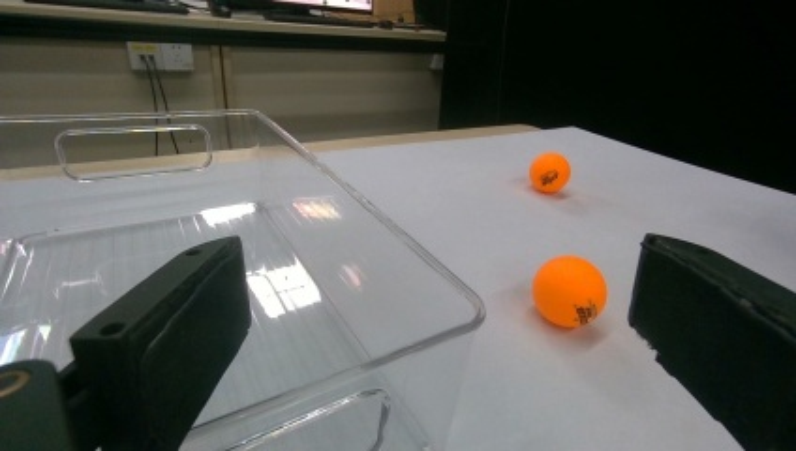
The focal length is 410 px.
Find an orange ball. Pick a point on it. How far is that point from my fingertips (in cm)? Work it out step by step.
Where the fingertips would meet: pixel (433, 252), depth ≈ 11.4 cm
Orange ball: pixel (571, 288), depth ≈ 21.7 cm
Forward = object depth - fingertip depth = 21.7 - 11.4 = 10.3 cm
Right of the fingertips ≈ 8.3 cm
Down from the fingertips ≈ 2.6 cm
Straight-line distance = sqrt(forward^2 + right^2 + down^2) = sqrt(10.3^2 + 8.3^2 + 2.6^2) = 13.5 cm
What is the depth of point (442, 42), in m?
1.66
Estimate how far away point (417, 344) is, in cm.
10.8
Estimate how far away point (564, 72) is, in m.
1.15
